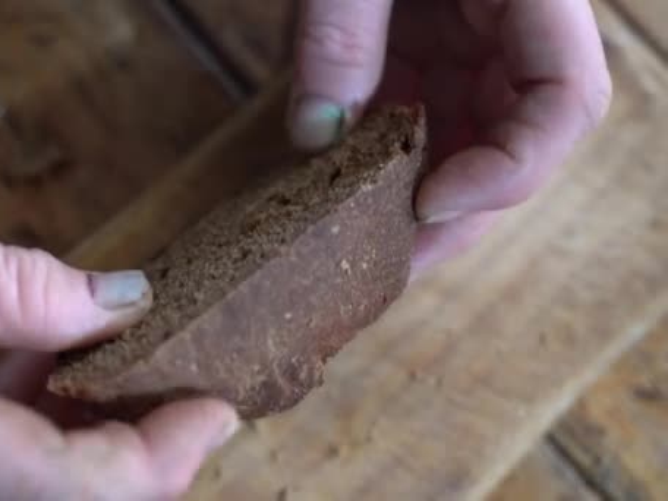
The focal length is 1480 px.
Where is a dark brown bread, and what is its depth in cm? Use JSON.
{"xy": [268, 283], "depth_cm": 36.8}
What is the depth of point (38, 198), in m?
0.494
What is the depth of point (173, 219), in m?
0.478
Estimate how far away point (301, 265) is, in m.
0.372
